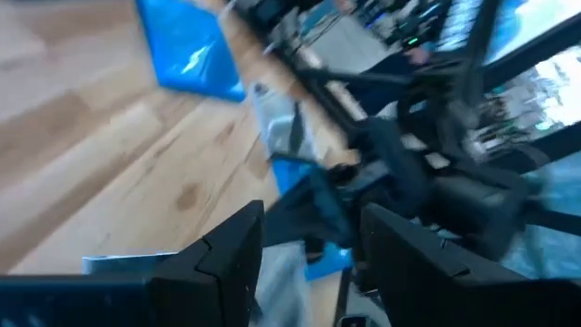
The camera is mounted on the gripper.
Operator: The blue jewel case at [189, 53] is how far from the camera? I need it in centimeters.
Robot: The depth is 43.5 cm.
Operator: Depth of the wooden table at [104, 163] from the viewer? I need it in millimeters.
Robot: Somewhere near 280 mm.
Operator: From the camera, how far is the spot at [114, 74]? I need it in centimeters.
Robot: 33.2 cm or so.
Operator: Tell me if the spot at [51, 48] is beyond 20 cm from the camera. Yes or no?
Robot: yes
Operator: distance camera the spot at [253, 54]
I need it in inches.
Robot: Roughly 23.3 in from the viewpoint.
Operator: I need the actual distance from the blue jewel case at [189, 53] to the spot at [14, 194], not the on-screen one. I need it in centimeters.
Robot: I get 28.8 cm.
